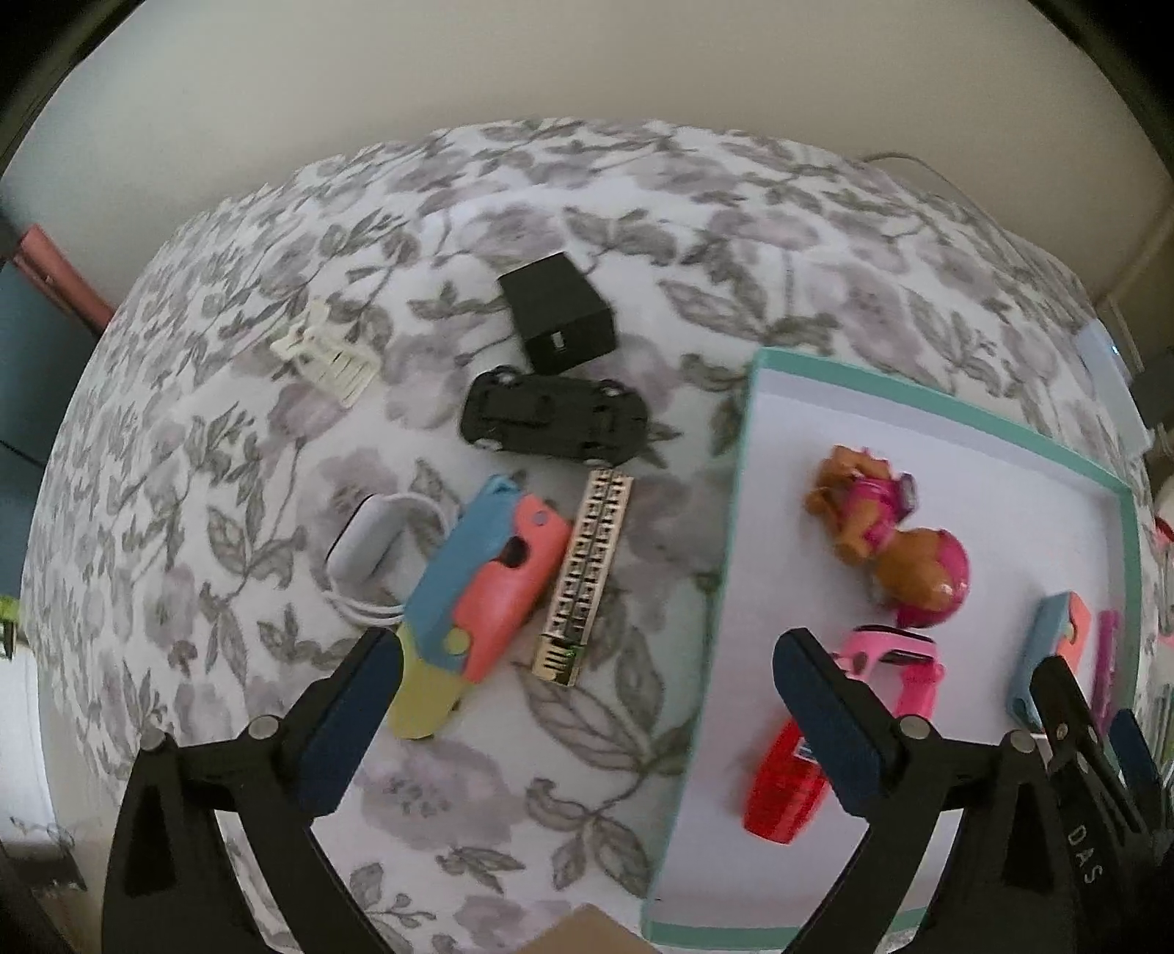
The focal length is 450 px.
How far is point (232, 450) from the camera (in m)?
0.219
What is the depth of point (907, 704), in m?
0.131
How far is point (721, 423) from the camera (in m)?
0.191
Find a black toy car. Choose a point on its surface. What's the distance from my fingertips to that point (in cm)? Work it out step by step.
Where the fingertips would meet: at (584, 620), depth ~ 13.1 cm
Black toy car: at (593, 422), depth ~ 17.4 cm
Ahead = object depth - fingertip depth = 17.4 - 13.1 = 4.3 cm
Right of the fingertips ~ 0.4 cm
Down from the fingertips ~ -6.6 cm
Straight-line distance = sqrt(ahead**2 + right**2 + down**2) = sqrt(4.3**2 + 0.4**2 + (-6.6)**2) = 7.9 cm
